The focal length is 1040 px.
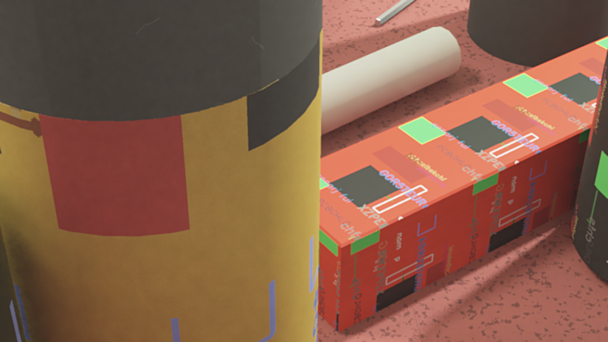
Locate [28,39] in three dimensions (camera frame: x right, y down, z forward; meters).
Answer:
(-0.053, -0.026, 0.202)

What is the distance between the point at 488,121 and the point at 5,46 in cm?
24.5

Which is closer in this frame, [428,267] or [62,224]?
[62,224]

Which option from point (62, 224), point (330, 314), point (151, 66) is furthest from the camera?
point (330, 314)

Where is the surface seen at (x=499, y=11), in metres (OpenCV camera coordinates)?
(0.097, -0.079, 0.519)

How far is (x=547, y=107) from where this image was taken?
0.420m

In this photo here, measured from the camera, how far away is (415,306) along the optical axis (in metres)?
0.389

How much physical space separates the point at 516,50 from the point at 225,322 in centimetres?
31.4

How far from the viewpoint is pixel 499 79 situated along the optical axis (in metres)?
0.517

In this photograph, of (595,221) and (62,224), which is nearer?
(62,224)

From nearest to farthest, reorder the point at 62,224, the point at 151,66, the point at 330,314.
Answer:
the point at 151,66 < the point at 62,224 < the point at 330,314

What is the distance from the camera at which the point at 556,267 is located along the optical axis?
40.7cm

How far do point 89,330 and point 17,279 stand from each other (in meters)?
0.022

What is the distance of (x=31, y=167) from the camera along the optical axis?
223 millimetres

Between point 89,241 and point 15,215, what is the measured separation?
0.77 inches

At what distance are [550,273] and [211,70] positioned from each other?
0.233m

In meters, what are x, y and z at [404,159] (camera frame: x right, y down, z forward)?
(0.038, -0.004, 0.391)

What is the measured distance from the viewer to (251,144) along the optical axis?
227 mm

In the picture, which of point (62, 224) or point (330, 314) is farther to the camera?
point (330, 314)

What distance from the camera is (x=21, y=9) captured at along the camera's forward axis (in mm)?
198

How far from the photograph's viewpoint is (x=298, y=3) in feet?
0.722

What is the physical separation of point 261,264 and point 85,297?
0.137 ft

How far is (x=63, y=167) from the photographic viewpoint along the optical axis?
8.64 inches
